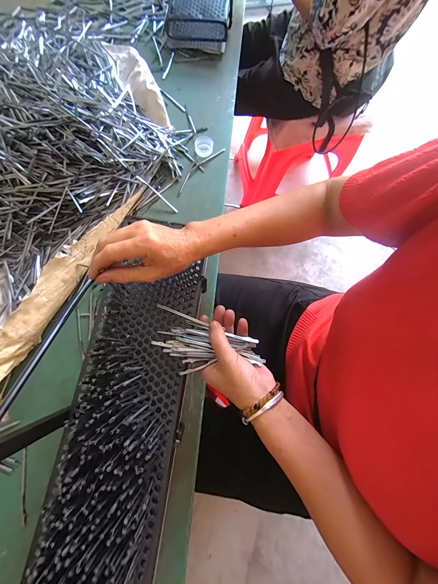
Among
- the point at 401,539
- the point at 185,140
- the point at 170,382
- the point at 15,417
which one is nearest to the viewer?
the point at 401,539

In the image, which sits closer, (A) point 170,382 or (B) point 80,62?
(A) point 170,382

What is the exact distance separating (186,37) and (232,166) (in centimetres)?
66.4

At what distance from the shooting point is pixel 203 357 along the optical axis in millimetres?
348

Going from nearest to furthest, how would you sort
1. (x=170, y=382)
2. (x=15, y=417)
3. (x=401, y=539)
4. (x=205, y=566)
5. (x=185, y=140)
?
(x=401, y=539)
(x=170, y=382)
(x=15, y=417)
(x=185, y=140)
(x=205, y=566)

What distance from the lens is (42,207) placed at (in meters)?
0.428

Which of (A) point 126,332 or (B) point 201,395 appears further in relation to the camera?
(B) point 201,395

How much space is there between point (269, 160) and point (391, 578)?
93.3cm

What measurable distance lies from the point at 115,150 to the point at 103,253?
0.313 meters

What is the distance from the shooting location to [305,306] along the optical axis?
489 mm

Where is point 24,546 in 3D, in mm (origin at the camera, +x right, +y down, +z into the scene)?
(-281, 358, 391)

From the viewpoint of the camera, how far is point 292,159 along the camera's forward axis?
82.8 centimetres

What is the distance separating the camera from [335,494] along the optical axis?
295 millimetres

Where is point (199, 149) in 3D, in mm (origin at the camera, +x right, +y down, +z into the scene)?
(-45, -319, 516)

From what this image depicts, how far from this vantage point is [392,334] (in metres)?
0.263

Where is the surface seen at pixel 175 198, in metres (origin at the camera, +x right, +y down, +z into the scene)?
(-0.092, -0.203, 0.503)

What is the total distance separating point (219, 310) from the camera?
36.1cm

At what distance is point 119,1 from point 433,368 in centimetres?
108.1

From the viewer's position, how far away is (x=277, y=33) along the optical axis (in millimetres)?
694

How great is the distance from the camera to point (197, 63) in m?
0.584

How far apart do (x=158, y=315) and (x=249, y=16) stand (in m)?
2.357

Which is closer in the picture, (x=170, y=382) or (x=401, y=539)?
(x=401, y=539)

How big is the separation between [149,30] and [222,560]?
1641 millimetres
